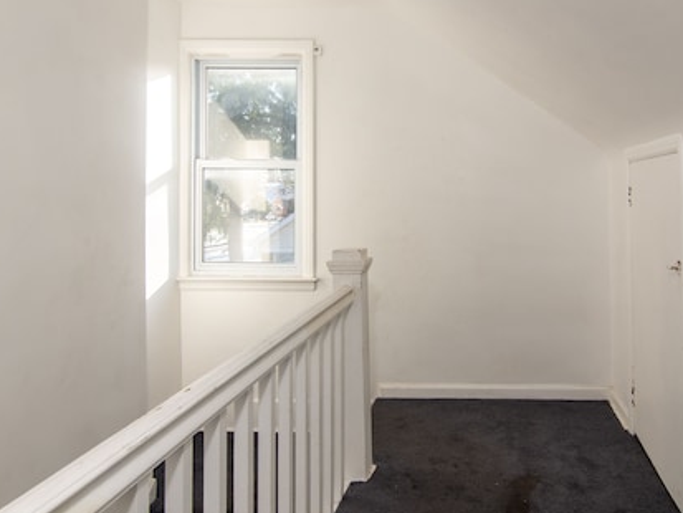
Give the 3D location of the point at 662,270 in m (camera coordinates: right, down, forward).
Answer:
(1.29, 0.06, 2.31)

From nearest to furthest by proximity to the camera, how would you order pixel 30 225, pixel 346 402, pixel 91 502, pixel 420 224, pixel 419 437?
pixel 91 502
pixel 30 225
pixel 346 402
pixel 419 437
pixel 420 224

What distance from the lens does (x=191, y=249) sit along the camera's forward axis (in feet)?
10.2

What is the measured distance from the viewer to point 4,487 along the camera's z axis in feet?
4.64

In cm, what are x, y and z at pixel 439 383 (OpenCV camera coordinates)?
(57, 75, 328)

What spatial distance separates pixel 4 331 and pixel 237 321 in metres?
1.75

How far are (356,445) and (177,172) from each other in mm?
1797

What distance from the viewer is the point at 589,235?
10.4 ft

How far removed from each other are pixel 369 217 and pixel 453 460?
1.40 metres

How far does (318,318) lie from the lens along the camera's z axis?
172 cm

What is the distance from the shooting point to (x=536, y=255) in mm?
3214

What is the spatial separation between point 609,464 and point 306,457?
1511 millimetres

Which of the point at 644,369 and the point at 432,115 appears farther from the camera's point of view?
the point at 432,115

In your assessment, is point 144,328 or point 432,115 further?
point 432,115

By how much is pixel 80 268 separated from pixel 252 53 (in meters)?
1.83

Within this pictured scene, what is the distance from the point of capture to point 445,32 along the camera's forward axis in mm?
2872

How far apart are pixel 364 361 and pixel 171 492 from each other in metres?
1.38

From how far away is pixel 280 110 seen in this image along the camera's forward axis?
3.24 metres

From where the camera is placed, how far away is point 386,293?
10.7 feet

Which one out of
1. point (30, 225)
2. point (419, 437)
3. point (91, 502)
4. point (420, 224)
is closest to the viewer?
point (91, 502)

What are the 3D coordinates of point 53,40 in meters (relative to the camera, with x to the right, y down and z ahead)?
(-0.88, -0.66, 1.65)

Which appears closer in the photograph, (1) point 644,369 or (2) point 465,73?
(1) point 644,369

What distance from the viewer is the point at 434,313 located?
128 inches
